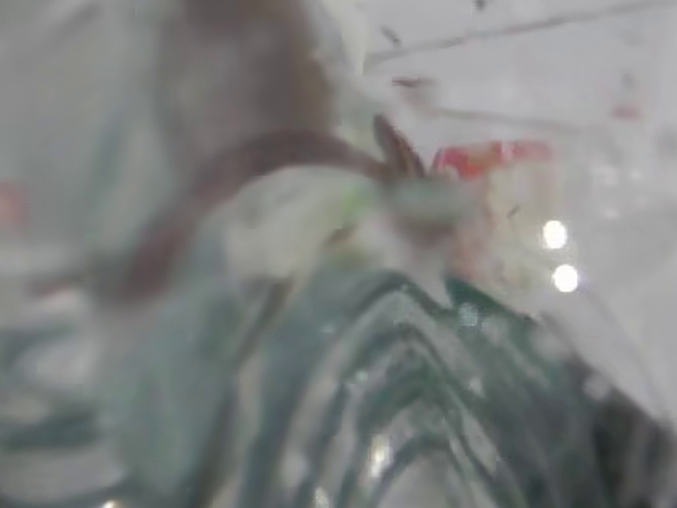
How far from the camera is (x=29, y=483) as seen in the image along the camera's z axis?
0.262 ft

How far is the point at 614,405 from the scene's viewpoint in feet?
0.310

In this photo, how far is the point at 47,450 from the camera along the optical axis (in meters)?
0.086

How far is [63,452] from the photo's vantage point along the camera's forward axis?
87mm

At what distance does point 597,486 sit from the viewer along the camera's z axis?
8.7 cm

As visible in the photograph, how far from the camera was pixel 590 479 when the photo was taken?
89mm
